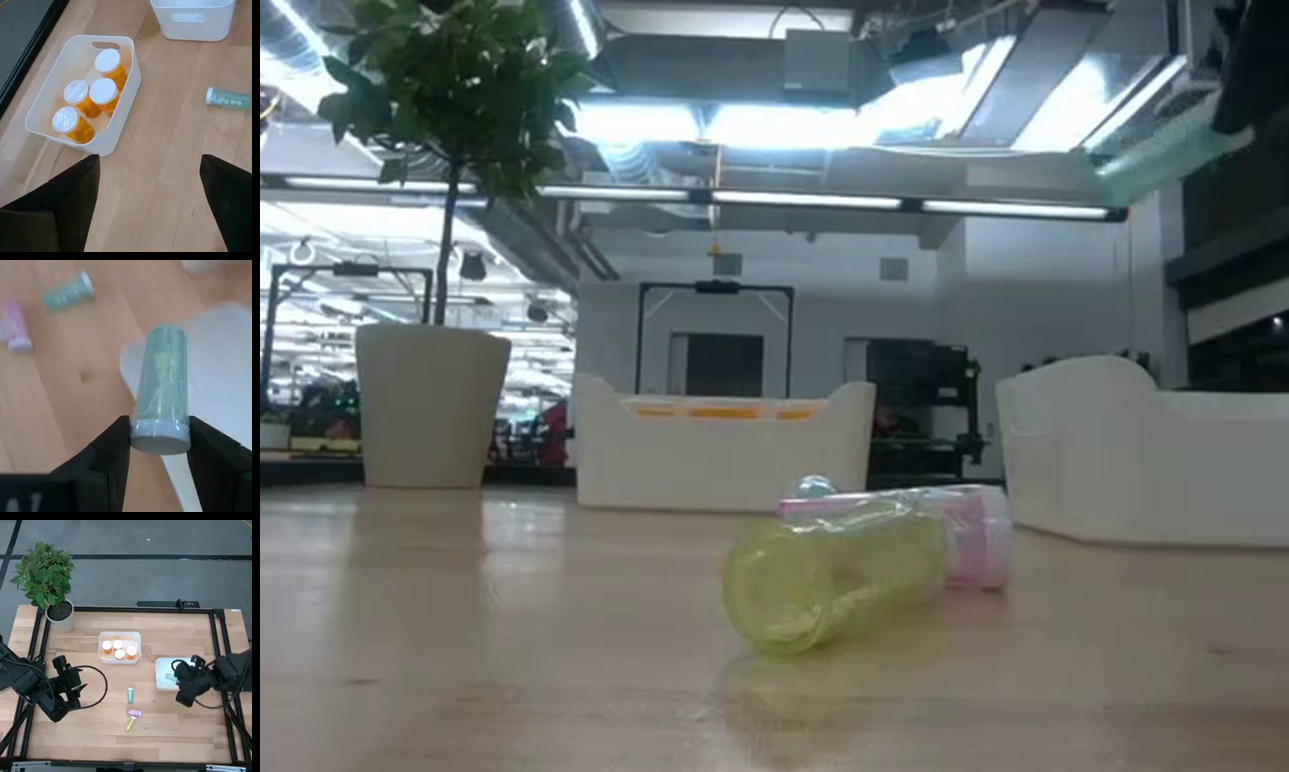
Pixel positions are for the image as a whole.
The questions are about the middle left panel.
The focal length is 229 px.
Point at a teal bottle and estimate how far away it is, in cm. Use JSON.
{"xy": [160, 386], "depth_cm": 9.9}
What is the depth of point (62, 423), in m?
0.279
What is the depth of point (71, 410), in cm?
28.1
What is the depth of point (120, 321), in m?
0.295
